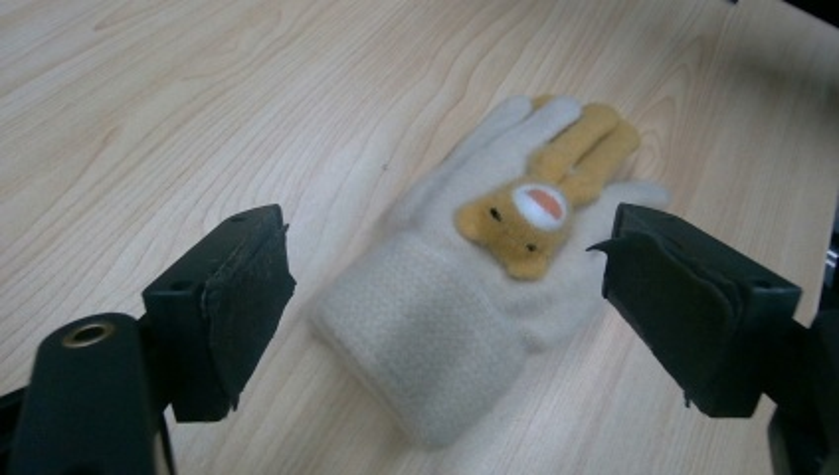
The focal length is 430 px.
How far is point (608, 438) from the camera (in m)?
0.19
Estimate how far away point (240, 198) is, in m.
0.21
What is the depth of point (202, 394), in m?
0.07
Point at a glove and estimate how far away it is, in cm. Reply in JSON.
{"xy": [466, 287], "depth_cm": 16.0}
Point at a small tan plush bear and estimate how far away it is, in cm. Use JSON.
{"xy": [541, 194], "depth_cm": 16.3}
